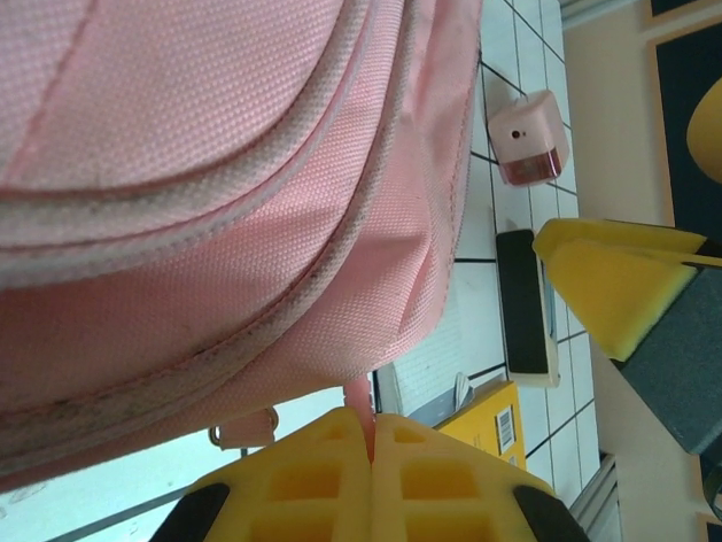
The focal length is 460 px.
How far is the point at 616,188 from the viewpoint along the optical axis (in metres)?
0.707

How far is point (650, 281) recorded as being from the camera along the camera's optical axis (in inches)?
5.03

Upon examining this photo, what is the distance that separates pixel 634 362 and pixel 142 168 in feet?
0.449

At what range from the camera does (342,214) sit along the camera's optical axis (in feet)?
0.284

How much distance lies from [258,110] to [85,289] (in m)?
0.037

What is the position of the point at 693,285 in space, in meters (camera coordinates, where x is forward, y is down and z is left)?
(0.123, 0.004, -0.091)

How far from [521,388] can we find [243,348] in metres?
0.443

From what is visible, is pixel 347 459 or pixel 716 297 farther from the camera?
pixel 716 297

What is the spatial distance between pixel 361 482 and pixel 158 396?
33 millimetres

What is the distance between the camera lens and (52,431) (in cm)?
6.1

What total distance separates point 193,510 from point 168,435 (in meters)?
0.018

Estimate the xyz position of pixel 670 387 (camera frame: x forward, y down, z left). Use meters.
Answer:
(0.130, 0.034, -0.090)

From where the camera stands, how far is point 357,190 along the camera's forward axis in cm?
8.9

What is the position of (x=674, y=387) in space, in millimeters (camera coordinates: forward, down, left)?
(129, 34, -90)

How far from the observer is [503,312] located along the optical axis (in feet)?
1.428

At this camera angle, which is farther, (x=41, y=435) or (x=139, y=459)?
(x=139, y=459)

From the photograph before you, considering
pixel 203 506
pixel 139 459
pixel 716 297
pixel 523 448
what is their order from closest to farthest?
1. pixel 203 506
2. pixel 716 297
3. pixel 139 459
4. pixel 523 448

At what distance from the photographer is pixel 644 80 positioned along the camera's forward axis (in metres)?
0.684

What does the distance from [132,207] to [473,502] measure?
0.199ft

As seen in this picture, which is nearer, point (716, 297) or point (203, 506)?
point (203, 506)

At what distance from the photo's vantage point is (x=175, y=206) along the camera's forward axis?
6.4cm

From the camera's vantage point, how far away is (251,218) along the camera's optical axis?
7.5 centimetres

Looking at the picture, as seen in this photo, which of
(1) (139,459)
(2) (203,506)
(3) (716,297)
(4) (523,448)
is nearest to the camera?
(2) (203,506)
